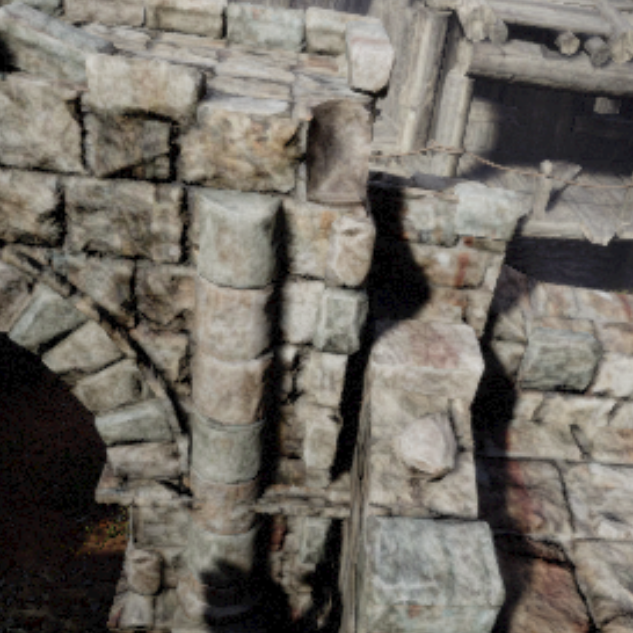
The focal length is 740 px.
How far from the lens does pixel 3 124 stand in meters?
4.33

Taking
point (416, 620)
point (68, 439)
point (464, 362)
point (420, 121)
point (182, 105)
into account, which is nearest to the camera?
point (416, 620)

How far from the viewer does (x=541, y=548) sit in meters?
5.23

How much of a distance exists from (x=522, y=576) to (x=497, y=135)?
9.87m

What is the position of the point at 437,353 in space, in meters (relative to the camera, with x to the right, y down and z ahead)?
(0.84, 0.27, 5.08)

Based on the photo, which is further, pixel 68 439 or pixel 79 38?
pixel 68 439

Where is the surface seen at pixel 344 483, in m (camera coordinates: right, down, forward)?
(0.23, 1.32, 5.68)

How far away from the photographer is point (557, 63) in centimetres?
1076

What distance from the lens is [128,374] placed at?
200 inches

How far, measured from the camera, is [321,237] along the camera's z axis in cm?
463

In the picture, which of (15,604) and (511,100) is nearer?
(15,604)

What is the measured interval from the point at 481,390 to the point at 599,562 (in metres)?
1.86

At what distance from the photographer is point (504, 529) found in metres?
5.36

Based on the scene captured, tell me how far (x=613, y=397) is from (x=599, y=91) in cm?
621

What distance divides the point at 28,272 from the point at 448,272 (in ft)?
9.48

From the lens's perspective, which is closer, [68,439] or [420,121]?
[68,439]

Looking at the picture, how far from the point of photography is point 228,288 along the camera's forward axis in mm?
4569

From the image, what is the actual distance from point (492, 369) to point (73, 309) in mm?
3469

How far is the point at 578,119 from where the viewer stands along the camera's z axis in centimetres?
1320

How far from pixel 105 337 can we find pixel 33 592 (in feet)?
11.4

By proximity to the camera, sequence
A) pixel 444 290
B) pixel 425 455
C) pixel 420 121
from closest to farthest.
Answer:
1. pixel 425 455
2. pixel 444 290
3. pixel 420 121

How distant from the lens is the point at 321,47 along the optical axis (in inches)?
229

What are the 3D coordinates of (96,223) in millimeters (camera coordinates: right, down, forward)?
(-1284, -519, 4601)
